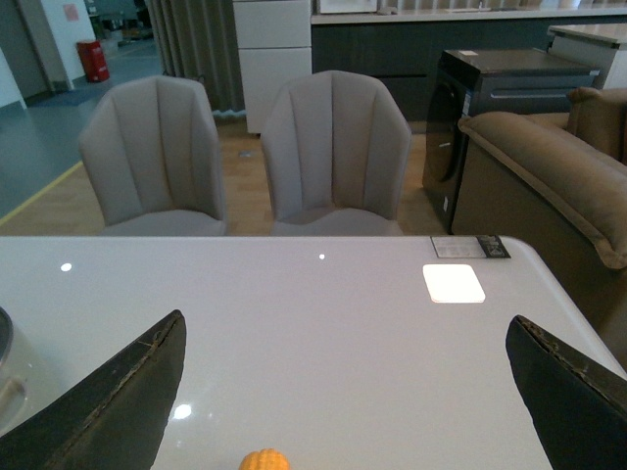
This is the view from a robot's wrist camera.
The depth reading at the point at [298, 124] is 118.8 cm.
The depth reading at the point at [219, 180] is 124.7 cm.
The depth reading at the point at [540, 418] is 8.7 cm.
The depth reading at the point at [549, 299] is 63.2 cm.
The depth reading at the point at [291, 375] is 51.0 cm.
